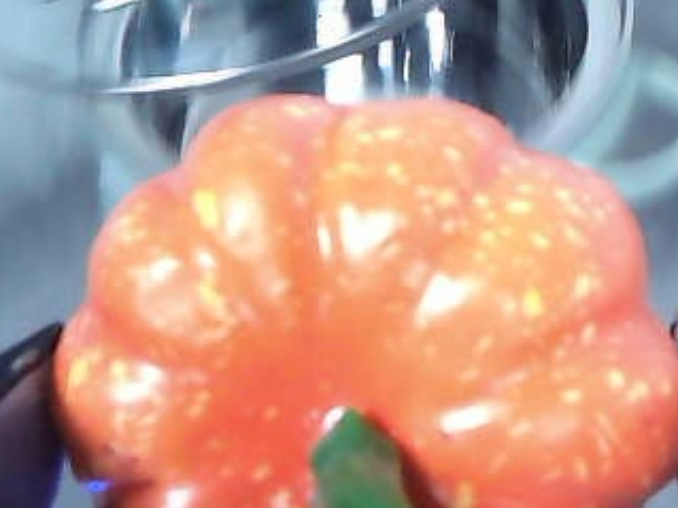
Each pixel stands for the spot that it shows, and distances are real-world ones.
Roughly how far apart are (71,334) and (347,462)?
38 mm

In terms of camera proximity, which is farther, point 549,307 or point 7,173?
point 7,173

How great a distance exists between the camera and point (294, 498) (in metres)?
0.094

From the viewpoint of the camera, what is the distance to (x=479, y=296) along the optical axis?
9.4cm

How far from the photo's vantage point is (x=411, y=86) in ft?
1.707

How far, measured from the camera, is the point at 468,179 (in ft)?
0.327

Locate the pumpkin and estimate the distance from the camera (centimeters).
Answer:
[362,360], 9.5 centimeters

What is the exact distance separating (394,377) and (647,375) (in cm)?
2.5

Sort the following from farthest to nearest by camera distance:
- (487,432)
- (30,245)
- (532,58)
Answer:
(30,245)
(532,58)
(487,432)

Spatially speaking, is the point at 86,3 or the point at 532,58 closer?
the point at 86,3

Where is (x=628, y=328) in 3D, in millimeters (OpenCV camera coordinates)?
(30, 8, 99)

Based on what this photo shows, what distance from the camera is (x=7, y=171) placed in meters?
0.557

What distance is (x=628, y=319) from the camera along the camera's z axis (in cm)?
9.9

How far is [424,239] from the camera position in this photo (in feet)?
0.314

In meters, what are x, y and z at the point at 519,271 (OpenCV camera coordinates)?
(0.018, 0.002, 0.094)

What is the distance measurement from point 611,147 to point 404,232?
302 millimetres

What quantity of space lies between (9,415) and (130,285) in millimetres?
16

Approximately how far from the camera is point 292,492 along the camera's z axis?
94mm
